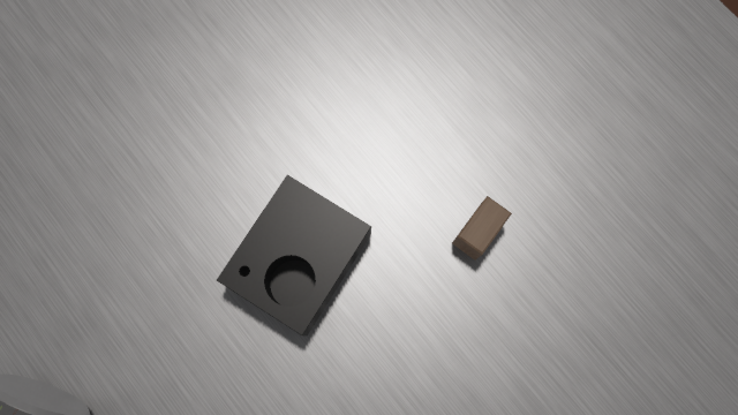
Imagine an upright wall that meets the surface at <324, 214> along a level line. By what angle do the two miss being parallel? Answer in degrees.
90 degrees

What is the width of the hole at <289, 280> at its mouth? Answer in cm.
4.3 cm

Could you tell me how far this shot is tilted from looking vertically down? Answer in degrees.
12 degrees

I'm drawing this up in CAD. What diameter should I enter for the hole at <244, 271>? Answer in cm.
0.9 cm

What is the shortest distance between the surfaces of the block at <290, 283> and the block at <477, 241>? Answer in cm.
7.3 cm

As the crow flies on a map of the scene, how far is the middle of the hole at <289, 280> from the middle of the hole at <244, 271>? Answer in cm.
3.9 cm

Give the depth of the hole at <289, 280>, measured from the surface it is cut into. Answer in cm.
3.5 cm

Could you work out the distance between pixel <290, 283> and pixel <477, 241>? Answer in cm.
16.8 cm

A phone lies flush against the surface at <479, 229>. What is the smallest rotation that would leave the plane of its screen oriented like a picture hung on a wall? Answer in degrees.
90 degrees

